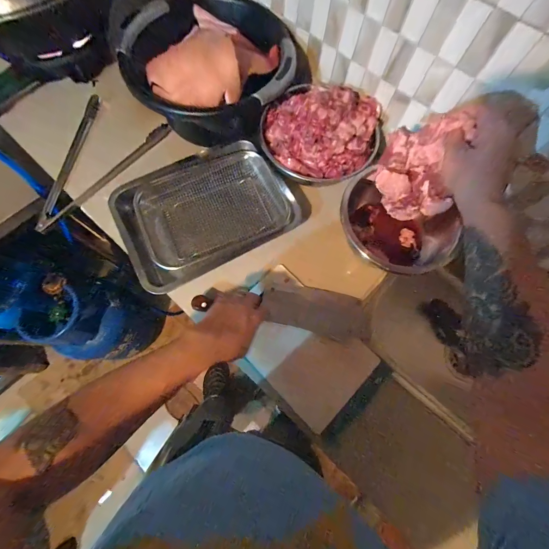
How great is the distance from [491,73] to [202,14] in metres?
0.595

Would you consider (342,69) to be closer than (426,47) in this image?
No

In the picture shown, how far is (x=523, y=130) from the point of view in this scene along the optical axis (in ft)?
1.422

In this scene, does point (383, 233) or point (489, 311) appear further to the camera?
point (489, 311)

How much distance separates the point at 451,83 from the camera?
1.502ft

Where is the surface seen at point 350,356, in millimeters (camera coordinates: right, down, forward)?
(149, 162, 524)

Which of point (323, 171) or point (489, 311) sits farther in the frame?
point (489, 311)

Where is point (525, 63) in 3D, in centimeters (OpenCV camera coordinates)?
(36.1, -30.3, 38.1)

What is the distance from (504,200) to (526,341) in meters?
0.360

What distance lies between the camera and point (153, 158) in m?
0.670

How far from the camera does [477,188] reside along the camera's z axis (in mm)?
536

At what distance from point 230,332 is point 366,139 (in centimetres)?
46.0

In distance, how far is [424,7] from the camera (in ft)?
1.351

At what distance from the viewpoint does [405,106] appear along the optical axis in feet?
1.746

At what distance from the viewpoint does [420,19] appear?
424 millimetres

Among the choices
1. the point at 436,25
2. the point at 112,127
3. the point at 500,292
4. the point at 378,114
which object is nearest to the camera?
the point at 436,25

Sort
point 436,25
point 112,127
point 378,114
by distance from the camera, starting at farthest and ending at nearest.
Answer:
point 112,127 → point 378,114 → point 436,25

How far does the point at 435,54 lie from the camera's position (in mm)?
445

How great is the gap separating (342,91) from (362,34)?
9.1 cm

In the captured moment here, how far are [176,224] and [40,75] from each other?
54.8 centimetres

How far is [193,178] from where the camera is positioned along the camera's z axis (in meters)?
0.617

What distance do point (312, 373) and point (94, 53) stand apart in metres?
0.901

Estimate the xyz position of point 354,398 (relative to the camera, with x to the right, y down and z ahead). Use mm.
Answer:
(150, 232, 499)
